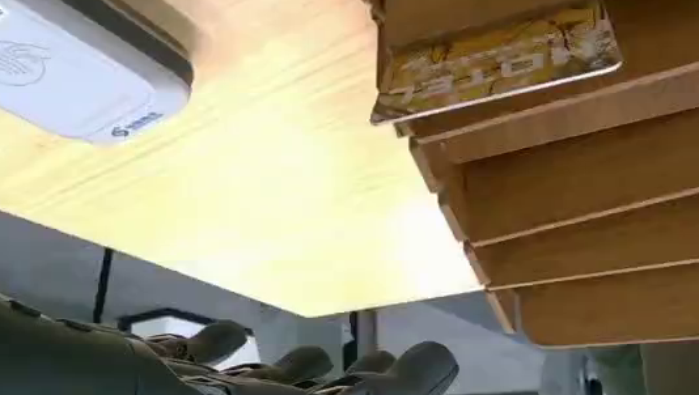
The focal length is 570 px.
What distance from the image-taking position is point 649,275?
22.2 centimetres

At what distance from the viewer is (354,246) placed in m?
0.518

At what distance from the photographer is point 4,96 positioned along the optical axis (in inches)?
10.45

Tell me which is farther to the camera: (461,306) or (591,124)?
(461,306)

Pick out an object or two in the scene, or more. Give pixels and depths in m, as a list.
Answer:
- card (498, 58): 0.137 m

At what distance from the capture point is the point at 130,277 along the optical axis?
9.895 ft

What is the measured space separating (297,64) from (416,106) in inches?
6.66

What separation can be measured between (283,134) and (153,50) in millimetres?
104

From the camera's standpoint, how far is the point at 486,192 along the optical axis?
8.46 inches

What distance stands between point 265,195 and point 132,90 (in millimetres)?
166

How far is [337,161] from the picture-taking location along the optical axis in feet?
1.231

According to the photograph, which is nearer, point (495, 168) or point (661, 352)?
point (495, 168)

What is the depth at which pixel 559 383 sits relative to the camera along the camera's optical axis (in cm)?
334.1

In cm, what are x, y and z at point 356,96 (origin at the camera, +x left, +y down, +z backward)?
(-0.3, -5.5, -31.2)

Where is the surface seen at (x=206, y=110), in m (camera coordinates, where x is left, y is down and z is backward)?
(0.083, -0.050, -0.322)

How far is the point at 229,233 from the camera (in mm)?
485

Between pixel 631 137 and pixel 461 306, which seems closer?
pixel 631 137

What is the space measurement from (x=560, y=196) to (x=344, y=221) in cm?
27.9
